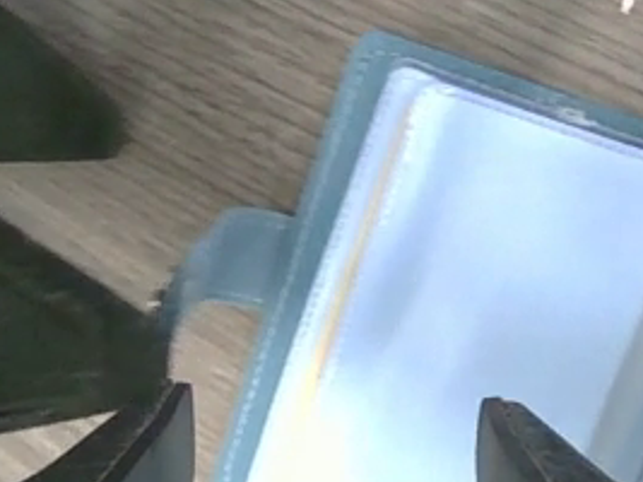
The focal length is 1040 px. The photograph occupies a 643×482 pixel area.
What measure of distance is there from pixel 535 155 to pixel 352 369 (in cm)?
5.3

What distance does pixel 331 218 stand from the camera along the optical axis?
206 millimetres

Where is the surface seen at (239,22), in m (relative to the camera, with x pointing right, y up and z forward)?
(-0.017, 0.045, 0.220)

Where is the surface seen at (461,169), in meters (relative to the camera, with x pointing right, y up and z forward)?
(0.025, 0.013, 0.190)

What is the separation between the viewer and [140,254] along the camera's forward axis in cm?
23.2

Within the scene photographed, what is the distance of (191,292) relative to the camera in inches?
8.06

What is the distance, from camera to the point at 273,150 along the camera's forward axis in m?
0.218

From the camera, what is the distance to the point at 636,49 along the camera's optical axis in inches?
7.47

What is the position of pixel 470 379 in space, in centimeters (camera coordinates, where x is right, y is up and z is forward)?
(2.8, -2.6, 19.1)

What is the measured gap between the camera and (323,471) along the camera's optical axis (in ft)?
0.666

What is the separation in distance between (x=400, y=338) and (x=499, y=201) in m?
0.032

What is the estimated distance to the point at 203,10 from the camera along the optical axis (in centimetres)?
22.3

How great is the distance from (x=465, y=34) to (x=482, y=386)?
0.067 meters

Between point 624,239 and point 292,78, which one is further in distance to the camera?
point 292,78

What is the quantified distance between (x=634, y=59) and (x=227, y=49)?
0.083m

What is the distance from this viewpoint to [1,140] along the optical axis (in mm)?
221

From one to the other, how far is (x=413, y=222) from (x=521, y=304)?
0.025 metres

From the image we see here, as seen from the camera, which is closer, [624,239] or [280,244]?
[624,239]

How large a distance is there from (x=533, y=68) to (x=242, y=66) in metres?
0.061

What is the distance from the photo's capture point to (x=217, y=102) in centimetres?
22.3
